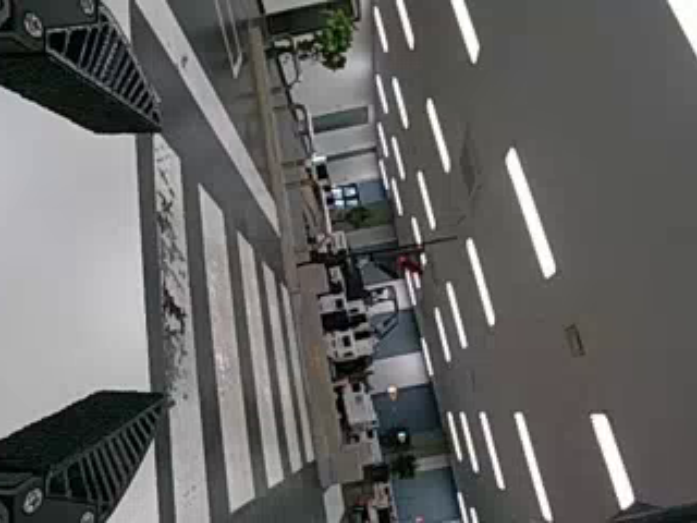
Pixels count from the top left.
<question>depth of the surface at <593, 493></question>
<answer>4.219 meters.</answer>
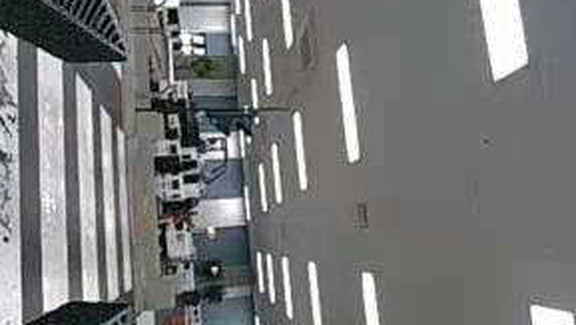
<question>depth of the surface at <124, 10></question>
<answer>6.661 meters.</answer>
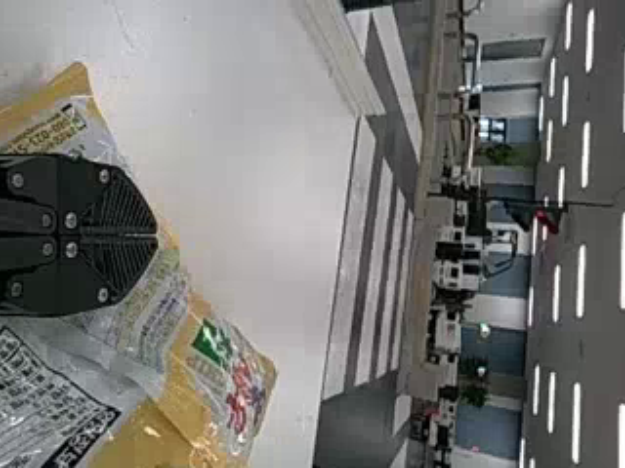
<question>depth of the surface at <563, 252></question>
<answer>9.478 meters.</answer>
